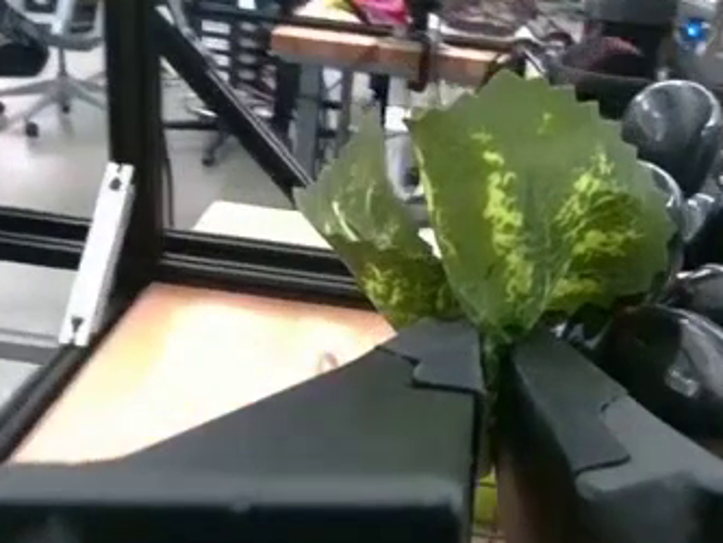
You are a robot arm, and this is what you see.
Query: I'd like to know which is nearer the camera: point (x=645, y=64) or point (x=111, y=222).
Result: point (x=645, y=64)
Query: distance camera point (x=472, y=14)
[millimetres]
Result: 1863 millimetres
Query: What distance is point (x=120, y=244) from the camera at? [millimetres]
Result: 582 millimetres
Query: How far does point (x=120, y=244) sit from point (x=645, y=64)? [millimetres]
Result: 419 millimetres
Query: Find the distance between point (x=185, y=383) and the camera. [millimetres]
Result: 523 millimetres
Query: I want to know how far point (x=157, y=411) is from the camera. [millimetres]
Result: 497 millimetres
